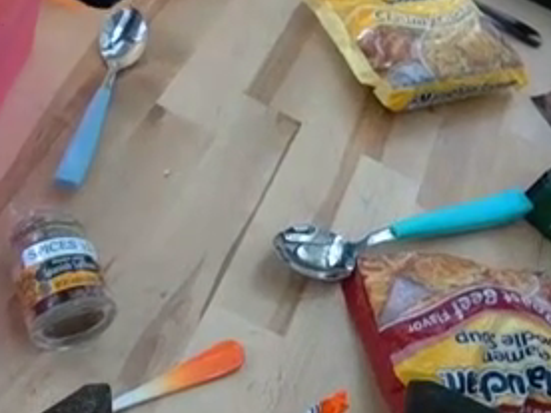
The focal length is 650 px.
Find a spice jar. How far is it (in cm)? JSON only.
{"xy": [60, 288], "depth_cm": 28.4}
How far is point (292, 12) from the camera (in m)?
0.484
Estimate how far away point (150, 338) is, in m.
0.326
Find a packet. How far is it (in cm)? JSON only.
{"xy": [464, 326], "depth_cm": 32.3}
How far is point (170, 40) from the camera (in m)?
0.437
